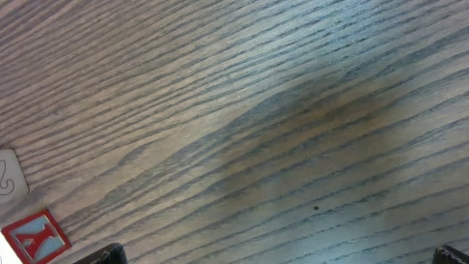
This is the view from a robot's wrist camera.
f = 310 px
1. What is the current distance between the fingertips and the red-bordered block near (34, 235)?
1: 7 in
2: 2 in
3: 3 in
4: 13 in
1
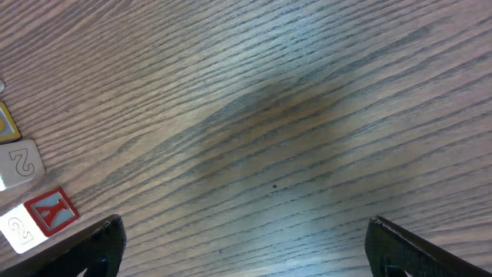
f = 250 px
2. What is the current distance between the fingertips and the red-bordered block near (50, 208)?
1: 7 in
2: 5 in
1
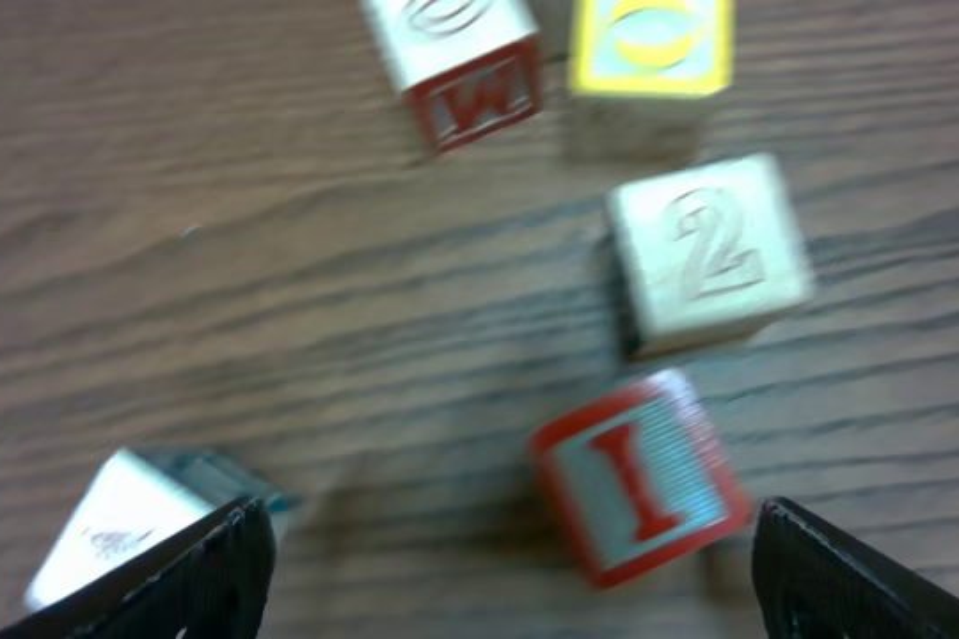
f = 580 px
3. What is the current distance between the fingertips and the pale block near (650, 55)?
1: 9 in
2: 2 in
3: 4 in
4: 6 in
3
